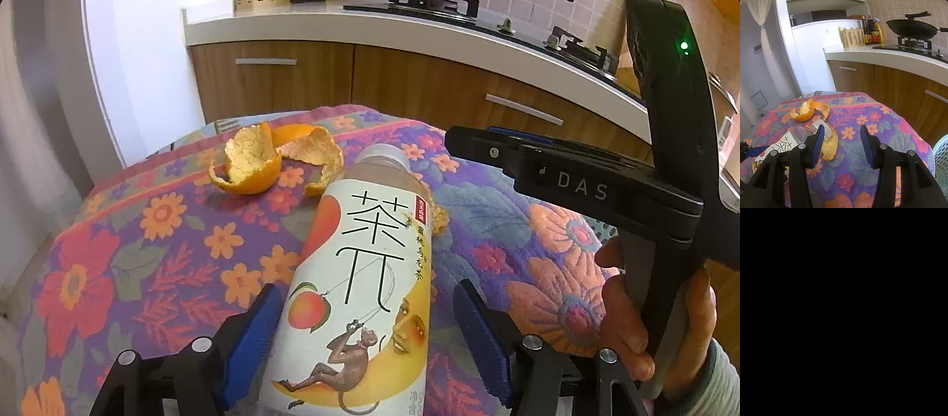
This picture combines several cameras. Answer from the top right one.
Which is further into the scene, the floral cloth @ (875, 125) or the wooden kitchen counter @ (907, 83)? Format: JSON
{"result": "wooden kitchen counter"}
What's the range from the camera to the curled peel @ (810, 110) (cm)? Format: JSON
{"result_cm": 24.0}
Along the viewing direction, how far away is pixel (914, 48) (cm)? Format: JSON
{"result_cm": 33.4}
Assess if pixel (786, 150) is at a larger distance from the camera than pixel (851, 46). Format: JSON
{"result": false}
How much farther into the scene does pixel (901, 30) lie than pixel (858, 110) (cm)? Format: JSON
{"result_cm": 9.0}
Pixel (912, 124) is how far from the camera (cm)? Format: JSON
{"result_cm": 34.1}
